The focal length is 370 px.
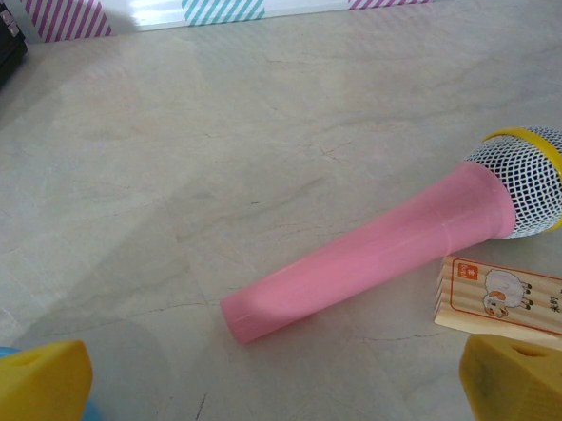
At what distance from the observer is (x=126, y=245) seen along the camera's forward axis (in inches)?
8.39

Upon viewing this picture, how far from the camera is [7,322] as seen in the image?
0.610 ft

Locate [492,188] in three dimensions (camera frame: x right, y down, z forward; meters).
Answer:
(0.090, -0.009, 0.162)

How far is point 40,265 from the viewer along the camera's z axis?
209 millimetres

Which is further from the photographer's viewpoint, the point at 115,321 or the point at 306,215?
the point at 306,215

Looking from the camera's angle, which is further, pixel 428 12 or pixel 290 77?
pixel 428 12

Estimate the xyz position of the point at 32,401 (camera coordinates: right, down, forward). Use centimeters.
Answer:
(-4.9, 3.8, 7.1)

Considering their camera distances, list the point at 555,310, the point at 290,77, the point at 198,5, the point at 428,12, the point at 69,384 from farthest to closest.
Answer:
the point at 198,5 > the point at 428,12 > the point at 290,77 > the point at 555,310 > the point at 69,384

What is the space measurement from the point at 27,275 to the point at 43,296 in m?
0.022

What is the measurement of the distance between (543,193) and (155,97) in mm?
283

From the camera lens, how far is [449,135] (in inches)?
9.84

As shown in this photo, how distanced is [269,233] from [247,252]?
1.7 centimetres

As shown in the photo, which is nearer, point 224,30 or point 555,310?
point 555,310

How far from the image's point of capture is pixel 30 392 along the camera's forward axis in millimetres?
71

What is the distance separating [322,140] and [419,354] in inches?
5.95

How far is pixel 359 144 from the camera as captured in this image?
252 mm

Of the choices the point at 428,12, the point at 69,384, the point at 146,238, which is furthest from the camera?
the point at 428,12

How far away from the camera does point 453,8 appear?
37.2 centimetres

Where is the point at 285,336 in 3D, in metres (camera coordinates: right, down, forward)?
(0.002, 0.058, 0.169)

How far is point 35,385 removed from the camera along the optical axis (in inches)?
2.85

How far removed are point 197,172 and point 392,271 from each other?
14.4 centimetres

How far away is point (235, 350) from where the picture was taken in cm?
16.7

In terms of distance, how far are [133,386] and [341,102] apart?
23.2 centimetres
